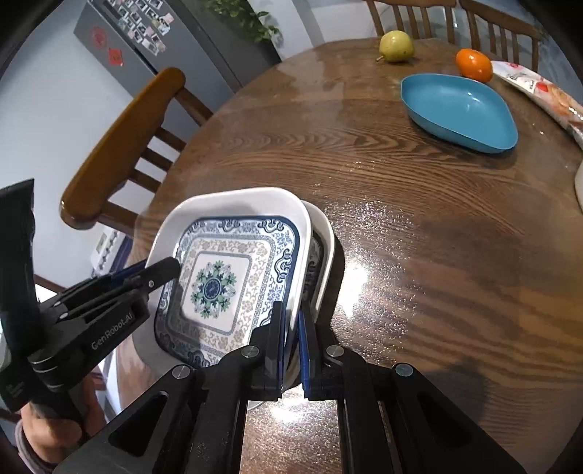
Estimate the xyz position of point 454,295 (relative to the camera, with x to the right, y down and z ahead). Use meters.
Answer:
(0.106, 0.029, 0.115)

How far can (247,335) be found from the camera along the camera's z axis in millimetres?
134

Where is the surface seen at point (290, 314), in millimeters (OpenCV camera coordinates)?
(0, 34, 116)

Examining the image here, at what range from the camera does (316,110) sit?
0.239m

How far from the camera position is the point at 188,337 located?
5.88 inches

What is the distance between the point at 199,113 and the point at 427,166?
0.526m

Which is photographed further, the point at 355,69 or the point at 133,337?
the point at 355,69

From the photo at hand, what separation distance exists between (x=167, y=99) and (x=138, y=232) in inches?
13.10

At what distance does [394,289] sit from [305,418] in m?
0.104

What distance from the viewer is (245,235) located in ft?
0.531

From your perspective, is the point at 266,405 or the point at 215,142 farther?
the point at 215,142

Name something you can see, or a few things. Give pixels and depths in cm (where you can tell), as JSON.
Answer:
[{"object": "blue teardrop-shaped bowl", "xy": [459, 109], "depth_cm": 15.9}, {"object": "orange", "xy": [474, 64]}, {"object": "grey refrigerator", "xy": [157, 47]}]

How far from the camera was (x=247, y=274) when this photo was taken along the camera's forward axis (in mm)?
150

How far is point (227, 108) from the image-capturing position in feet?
1.131

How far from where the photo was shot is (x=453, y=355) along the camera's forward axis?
10.0 centimetres

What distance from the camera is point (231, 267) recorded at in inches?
6.17

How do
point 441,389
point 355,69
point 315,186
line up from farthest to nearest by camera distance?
1. point 355,69
2. point 315,186
3. point 441,389

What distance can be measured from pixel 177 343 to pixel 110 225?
0.859 feet
